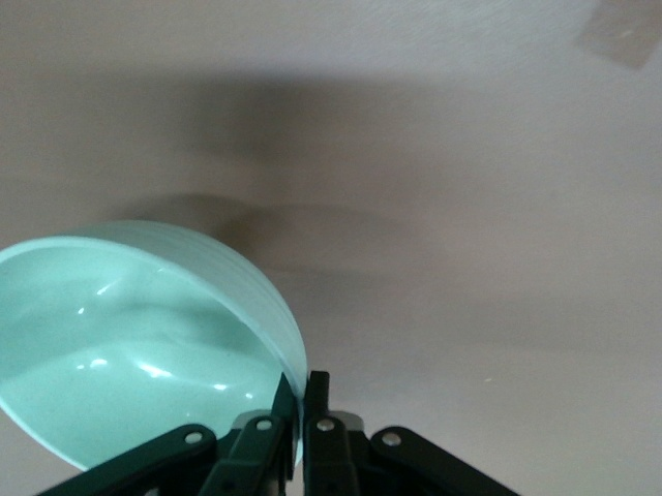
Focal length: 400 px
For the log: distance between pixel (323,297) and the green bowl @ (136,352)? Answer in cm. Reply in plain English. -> They're about 9.8 cm apart.
